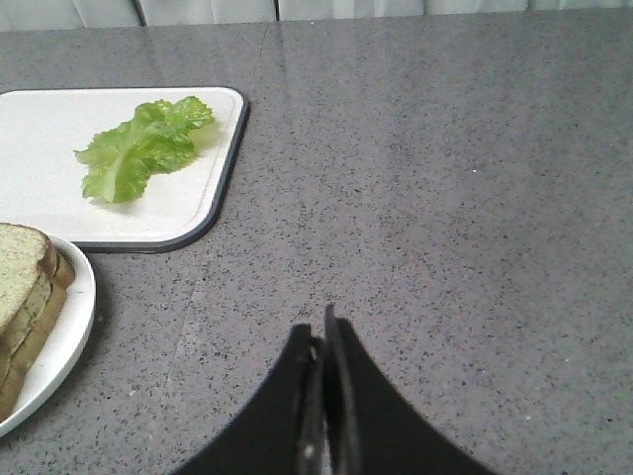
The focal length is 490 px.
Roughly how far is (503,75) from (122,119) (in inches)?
16.41

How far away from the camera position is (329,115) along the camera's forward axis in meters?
0.510

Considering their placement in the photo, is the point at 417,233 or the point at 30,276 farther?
the point at 417,233

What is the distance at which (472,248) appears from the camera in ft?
1.215

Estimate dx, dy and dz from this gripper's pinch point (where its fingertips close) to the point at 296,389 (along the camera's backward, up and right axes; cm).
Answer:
(3.4, 0.4, -0.6)

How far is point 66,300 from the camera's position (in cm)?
35.8

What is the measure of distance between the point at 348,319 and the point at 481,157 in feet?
0.695

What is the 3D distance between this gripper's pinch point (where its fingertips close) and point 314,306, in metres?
0.228

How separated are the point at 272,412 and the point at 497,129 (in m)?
0.455

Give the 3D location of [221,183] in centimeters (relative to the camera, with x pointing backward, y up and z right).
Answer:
(-43.2, 3.8, -8.2)

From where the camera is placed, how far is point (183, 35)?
669 millimetres

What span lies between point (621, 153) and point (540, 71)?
151 mm

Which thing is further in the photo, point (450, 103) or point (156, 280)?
point (450, 103)

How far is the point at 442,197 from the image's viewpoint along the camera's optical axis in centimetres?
41.2

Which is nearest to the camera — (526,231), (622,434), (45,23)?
(622,434)

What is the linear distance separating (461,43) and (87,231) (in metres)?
0.474

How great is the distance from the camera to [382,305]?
13.40 inches

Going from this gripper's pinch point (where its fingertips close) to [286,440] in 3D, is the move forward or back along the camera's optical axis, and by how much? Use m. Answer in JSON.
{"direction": "back", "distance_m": 0.048}

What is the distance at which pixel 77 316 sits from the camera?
0.342m

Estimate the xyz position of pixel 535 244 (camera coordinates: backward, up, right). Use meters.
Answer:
(-0.369, -0.014, 0.167)

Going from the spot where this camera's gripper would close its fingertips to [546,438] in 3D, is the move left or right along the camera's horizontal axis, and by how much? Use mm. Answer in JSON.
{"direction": "right", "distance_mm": 126}

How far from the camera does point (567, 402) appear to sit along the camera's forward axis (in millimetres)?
286

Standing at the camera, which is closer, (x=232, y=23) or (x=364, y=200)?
(x=364, y=200)

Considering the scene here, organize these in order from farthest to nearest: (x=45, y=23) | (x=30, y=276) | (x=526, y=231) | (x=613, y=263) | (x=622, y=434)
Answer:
1. (x=45, y=23)
2. (x=526, y=231)
3. (x=613, y=263)
4. (x=30, y=276)
5. (x=622, y=434)

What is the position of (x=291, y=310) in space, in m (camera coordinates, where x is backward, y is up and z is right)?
(-0.343, -0.059, -0.016)

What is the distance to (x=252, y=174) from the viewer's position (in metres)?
0.450

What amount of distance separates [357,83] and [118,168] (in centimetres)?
27.7
